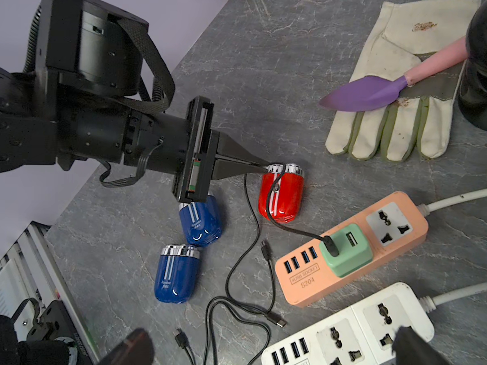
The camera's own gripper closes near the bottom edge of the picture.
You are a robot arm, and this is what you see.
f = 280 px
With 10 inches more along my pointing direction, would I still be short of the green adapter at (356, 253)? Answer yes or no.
no
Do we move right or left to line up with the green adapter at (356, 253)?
right
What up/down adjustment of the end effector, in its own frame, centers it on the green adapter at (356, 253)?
down 2.5 inches
